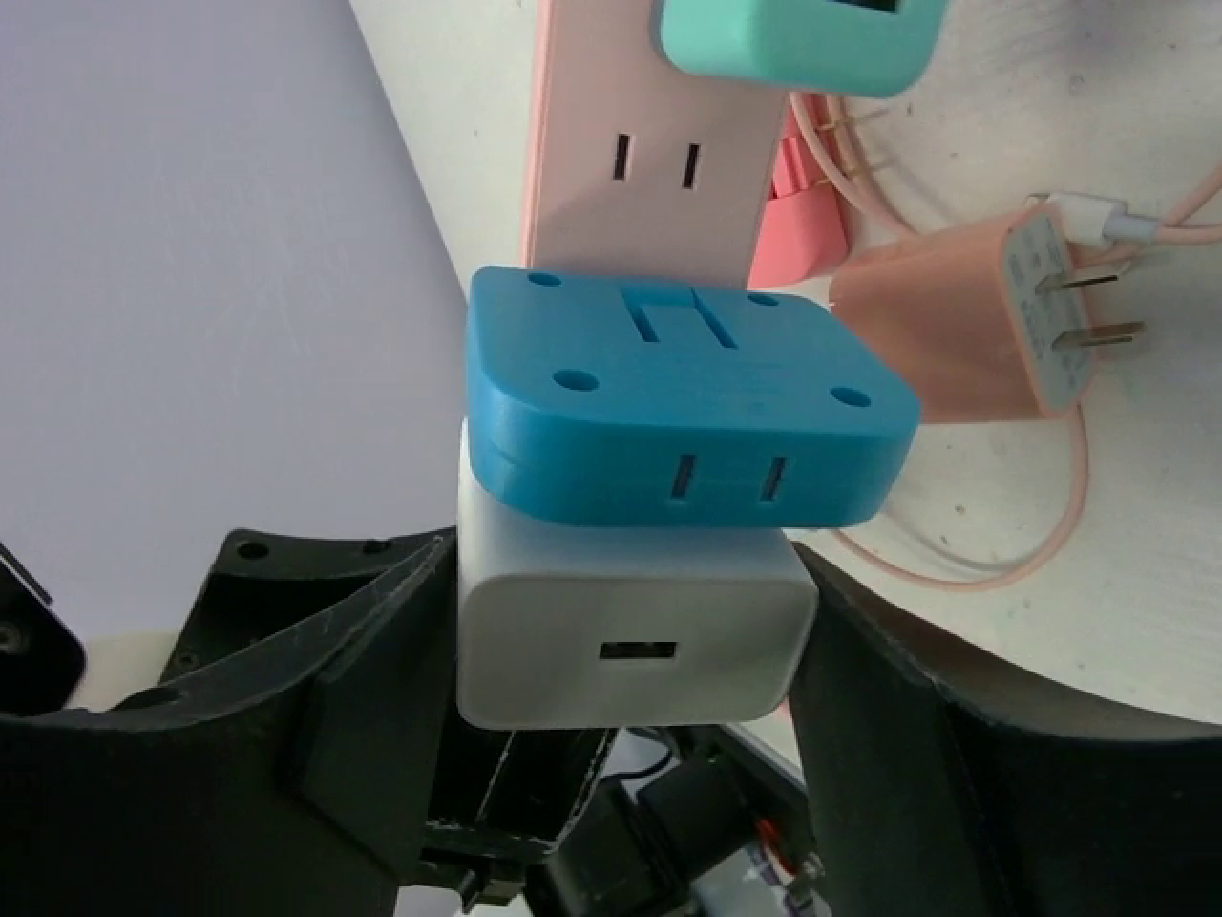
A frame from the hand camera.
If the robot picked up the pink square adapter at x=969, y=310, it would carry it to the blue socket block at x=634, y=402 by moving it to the left in the frame.
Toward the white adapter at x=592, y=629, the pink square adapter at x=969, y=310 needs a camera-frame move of 73 mm to the left, 54 mm down and 40 mm back.
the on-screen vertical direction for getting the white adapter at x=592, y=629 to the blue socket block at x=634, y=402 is up
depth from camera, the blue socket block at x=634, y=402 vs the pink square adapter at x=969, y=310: closer
